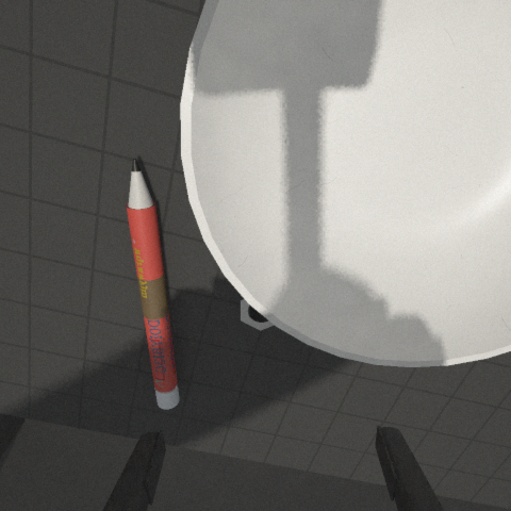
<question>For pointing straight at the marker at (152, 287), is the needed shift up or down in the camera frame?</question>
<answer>Up</answer>
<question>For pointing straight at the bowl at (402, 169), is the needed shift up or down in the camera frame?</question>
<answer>Up</answer>
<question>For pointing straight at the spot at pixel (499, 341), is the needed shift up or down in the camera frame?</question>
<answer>Up</answer>
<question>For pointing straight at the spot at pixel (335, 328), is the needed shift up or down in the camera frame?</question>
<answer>Up</answer>
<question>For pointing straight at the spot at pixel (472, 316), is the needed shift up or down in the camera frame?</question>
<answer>Up</answer>
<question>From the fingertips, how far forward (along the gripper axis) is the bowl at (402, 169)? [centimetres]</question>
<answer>7.0 centimeters</answer>
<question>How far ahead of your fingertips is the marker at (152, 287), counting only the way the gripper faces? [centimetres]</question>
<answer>6.6 centimeters</answer>
